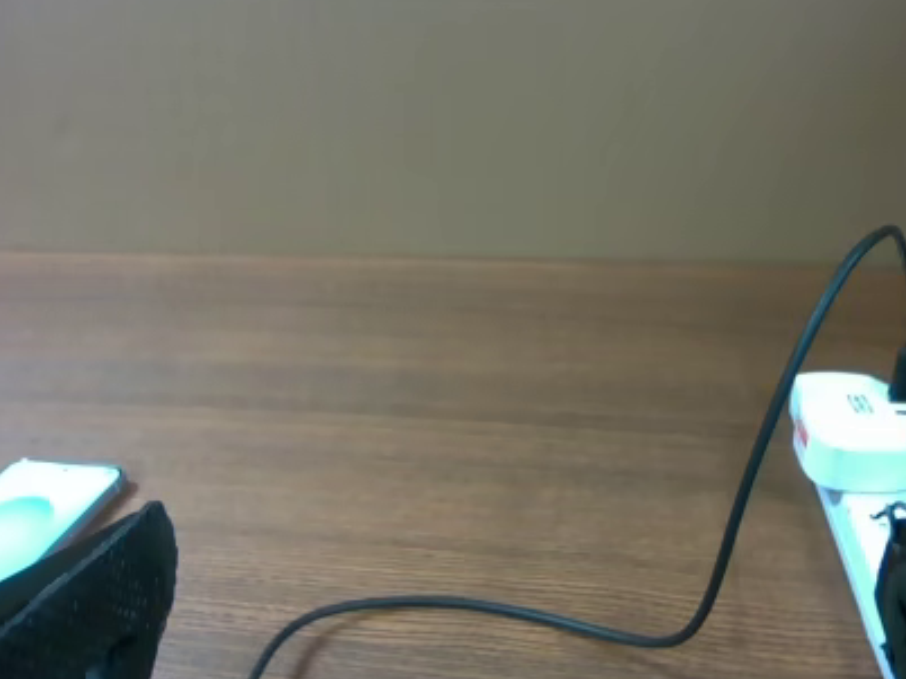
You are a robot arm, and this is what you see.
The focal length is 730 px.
> Could you estimate how far the phone at x=43, y=497 is from the fingertips of the gripper?
A. 948 millimeters B. 593 millimeters C. 232 millimeters D. 371 millimeters
D
